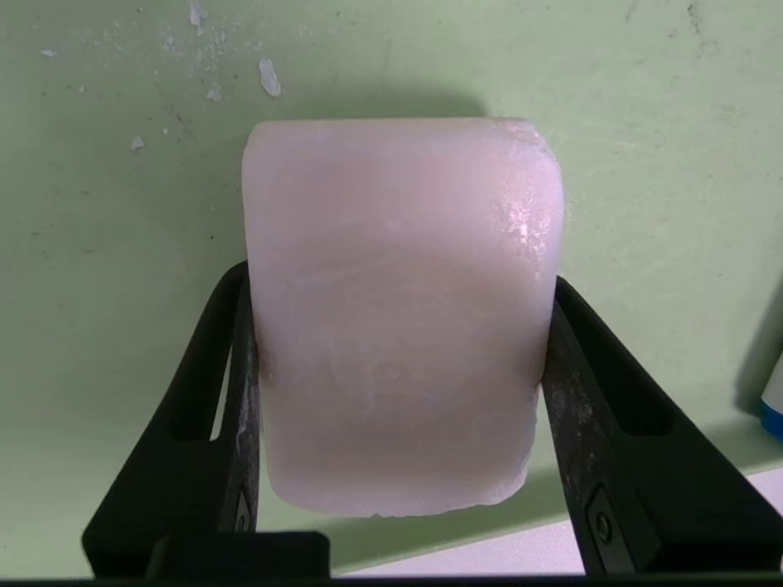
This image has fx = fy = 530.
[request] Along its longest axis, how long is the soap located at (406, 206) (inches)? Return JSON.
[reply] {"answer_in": 3.5}
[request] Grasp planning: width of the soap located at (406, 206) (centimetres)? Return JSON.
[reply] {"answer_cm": 6.1}
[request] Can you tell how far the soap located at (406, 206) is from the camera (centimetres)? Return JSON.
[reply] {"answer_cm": 10.0}
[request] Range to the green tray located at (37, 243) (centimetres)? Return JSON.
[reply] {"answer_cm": 12.0}
